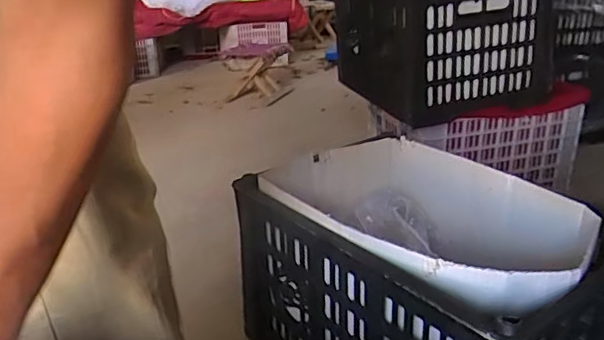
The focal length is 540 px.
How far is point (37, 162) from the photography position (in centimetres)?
30.8

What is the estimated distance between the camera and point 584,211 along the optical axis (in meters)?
0.695

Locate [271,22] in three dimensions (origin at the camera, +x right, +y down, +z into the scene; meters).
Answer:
(-0.158, -0.771, 2.801)

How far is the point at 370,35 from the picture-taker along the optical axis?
4.174ft

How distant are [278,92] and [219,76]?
55.3cm

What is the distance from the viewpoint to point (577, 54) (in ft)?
4.997

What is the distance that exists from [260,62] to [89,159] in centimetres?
193.4

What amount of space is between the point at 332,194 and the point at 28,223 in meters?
0.680

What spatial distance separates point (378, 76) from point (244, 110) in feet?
3.845

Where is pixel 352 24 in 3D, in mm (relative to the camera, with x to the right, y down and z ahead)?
(130, -372, 1370)

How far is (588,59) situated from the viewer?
152.0cm

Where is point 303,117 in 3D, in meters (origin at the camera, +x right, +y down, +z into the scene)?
(0.007, -0.216, 2.221)

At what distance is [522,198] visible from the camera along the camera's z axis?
0.778 meters

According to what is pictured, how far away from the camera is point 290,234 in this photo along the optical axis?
0.756 meters

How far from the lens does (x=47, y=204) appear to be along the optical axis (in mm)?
317

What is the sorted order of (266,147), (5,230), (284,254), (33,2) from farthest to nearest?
(266,147), (284,254), (5,230), (33,2)

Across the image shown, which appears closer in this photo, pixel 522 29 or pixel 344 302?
pixel 344 302

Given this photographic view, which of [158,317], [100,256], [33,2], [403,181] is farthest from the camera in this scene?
[403,181]

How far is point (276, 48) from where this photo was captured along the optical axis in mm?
2229

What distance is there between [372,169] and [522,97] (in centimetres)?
43.4

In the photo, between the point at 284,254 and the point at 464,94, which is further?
the point at 464,94

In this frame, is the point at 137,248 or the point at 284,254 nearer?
the point at 137,248

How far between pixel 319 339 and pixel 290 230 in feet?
0.538
